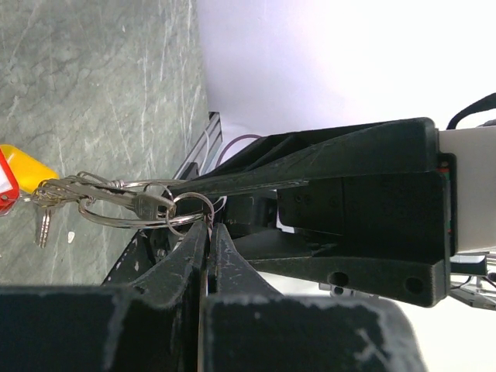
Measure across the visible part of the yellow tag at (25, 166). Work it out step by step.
Physical size: about 2.0 cm
Opposite edges: (17, 181), (32, 156)
Size in the image = sqrt((32 - 17)^2 + (181 - 156)^2) = 29 px
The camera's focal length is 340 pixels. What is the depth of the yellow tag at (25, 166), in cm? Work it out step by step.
Depth = focal length * physical size / size in the image = 340 * 2.0 / 29 = 23.4 cm
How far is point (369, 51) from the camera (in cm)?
58.5
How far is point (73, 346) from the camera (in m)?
0.03
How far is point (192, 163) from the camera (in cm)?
57.1
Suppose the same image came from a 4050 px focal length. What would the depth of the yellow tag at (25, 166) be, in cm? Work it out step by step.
Depth = focal length * physical size / size in the image = 4050 * 2.0 / 29 = 279.3 cm
